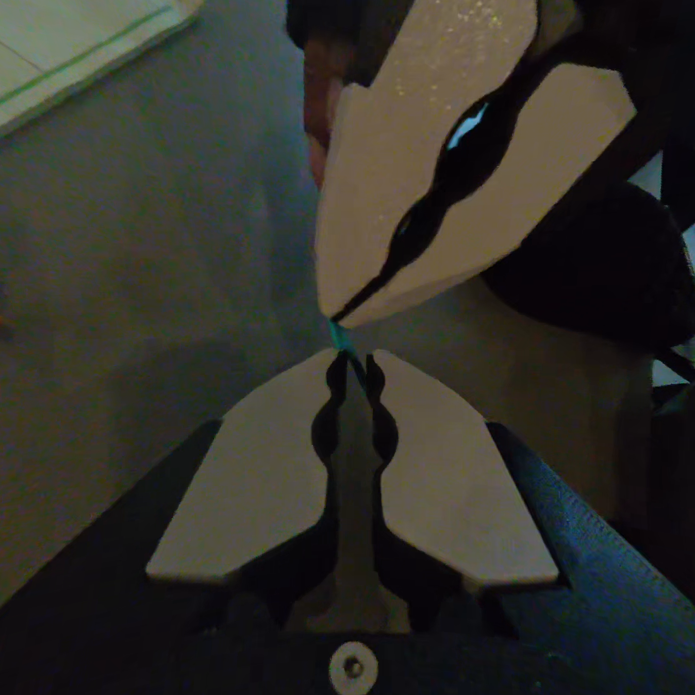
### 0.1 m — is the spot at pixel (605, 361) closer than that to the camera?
Nope.

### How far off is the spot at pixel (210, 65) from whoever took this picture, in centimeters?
Roughly 23.0 cm.

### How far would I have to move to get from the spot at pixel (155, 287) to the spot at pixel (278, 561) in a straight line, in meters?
Roughly 0.138 m.

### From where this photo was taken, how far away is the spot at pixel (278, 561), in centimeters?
Roughly 6.4 cm.

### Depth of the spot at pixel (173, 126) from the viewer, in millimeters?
Roughly 206 mm.

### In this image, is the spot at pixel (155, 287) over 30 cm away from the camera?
Nope.

